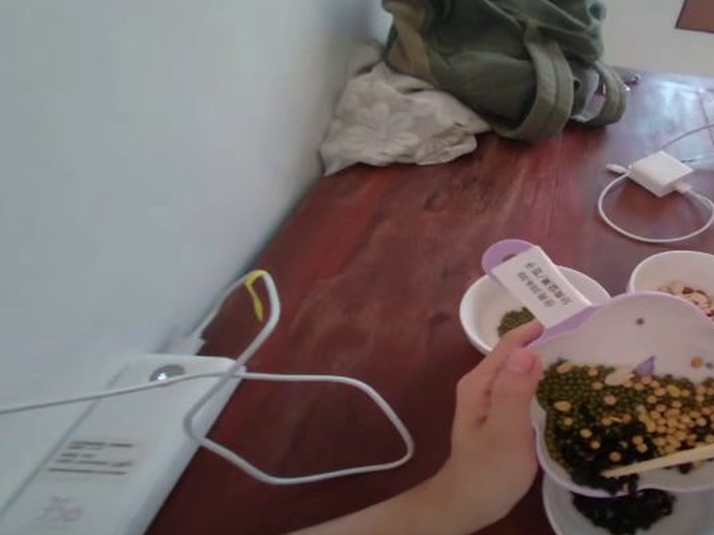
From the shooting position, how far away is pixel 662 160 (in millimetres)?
428

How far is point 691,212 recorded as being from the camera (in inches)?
16.16

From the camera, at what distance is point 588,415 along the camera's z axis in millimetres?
215

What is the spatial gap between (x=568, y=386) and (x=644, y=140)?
52.9 cm

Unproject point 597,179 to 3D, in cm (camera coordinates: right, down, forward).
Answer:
(27.9, -15.2, 48.0)

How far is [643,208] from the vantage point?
1.413 feet

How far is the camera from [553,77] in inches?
19.02

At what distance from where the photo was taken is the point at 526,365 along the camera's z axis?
7.57 inches

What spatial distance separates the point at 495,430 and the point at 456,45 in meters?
0.598

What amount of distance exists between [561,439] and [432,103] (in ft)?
1.629

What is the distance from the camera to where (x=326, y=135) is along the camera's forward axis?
58.0cm

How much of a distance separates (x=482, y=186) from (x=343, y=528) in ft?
1.415

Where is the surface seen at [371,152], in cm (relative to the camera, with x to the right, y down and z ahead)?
(1.9, -17.4, 54.8)

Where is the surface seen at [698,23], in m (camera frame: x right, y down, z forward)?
(1.097, -1.145, 1.220)

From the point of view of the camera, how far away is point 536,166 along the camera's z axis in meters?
0.517

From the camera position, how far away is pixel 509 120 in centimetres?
54.5
